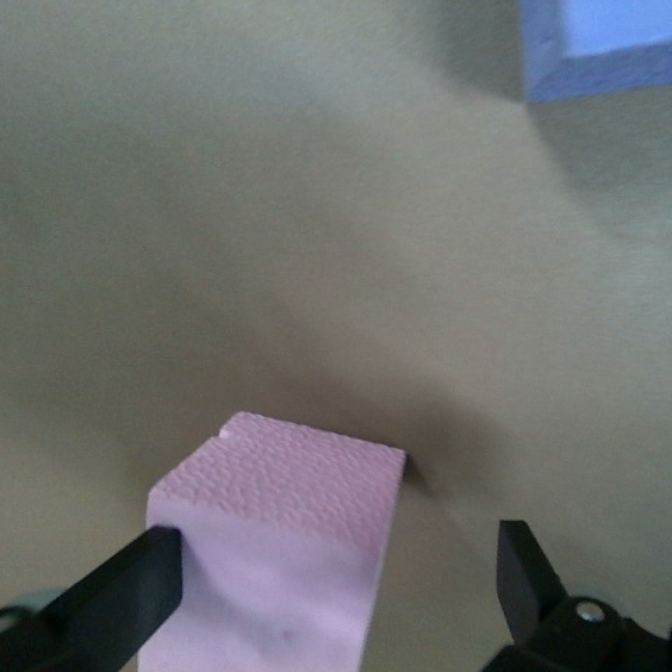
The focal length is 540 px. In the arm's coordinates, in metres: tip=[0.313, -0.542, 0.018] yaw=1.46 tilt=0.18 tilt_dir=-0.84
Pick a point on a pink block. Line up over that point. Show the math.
Pink block: at (290, 553)
Spot straight below the gripper: (339, 547)
Error right in the picture ≈ -0.006 m
Error up in the picture ≈ 0.018 m
Picture right, in the arm's axes = (cos(yaw), sin(yaw)) = (cos(1.46), sin(1.46)) = (0.111, 0.994)
Picture up, in the arm's axes = (-sin(yaw), cos(yaw)) = (-0.994, 0.111)
Move = error right * picture right + error up * picture up = -0.006 * (0.111, 0.994) + 0.018 * (-0.994, 0.111) = (-0.019, -0.004) m
New position = tip + move = (0.313, -0.542) + (-0.019, -0.004) = (0.294, -0.546) m
Distance to move = sqrt((-0.019)^2 + (-0.004)^2) = 0.019 m
Lined up before moving (within 0.02 m)? 0.019 < 0.02, so yes
